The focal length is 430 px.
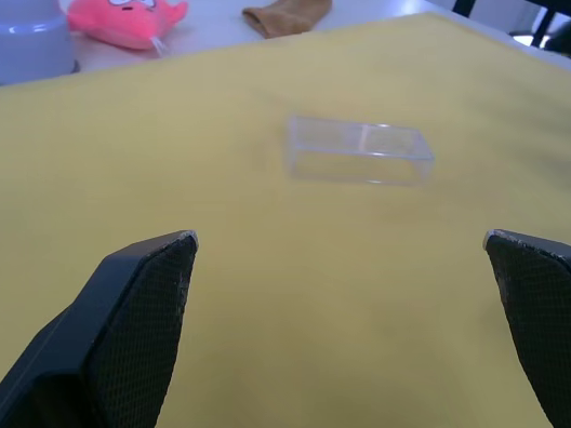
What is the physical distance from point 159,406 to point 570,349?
7.2 cm

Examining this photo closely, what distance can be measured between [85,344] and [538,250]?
0.259 feet

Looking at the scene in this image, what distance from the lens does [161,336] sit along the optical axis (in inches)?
3.07

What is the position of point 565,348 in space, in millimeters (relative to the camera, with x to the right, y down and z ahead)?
(48, 23, 70)

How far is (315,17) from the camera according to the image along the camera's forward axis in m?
0.601

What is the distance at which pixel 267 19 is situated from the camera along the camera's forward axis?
52.4 cm

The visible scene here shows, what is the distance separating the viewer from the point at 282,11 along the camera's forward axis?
0.564 meters

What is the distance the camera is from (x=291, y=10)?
584 millimetres

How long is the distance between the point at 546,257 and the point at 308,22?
56.6cm

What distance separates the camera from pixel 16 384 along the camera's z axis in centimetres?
5.5

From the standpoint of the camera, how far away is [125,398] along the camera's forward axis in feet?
0.213

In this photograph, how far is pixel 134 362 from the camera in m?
0.067

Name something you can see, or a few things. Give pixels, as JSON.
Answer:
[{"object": "clear cover", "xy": [357, 151]}]

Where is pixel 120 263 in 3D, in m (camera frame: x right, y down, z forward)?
(-0.028, 0.008, 0.073)
